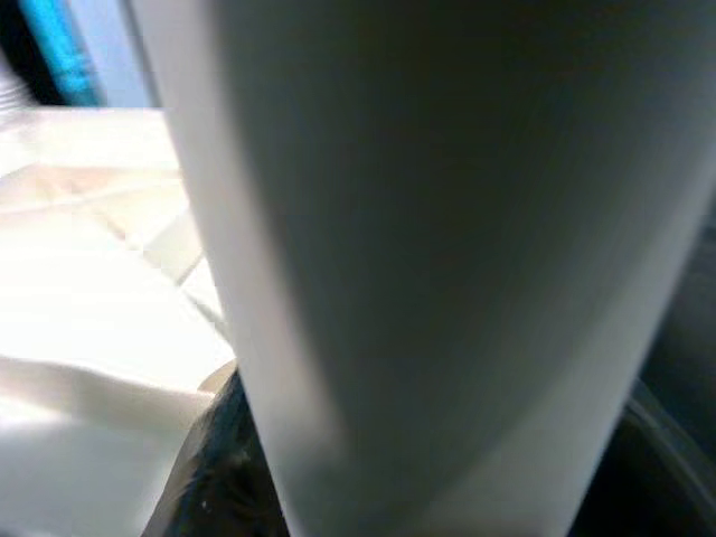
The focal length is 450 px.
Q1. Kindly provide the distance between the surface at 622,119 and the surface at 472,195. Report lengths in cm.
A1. 1.6 centimeters

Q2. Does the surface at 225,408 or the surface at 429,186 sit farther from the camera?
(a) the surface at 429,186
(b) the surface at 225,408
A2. (b)

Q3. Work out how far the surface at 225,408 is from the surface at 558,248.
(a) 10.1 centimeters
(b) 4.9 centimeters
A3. (b)

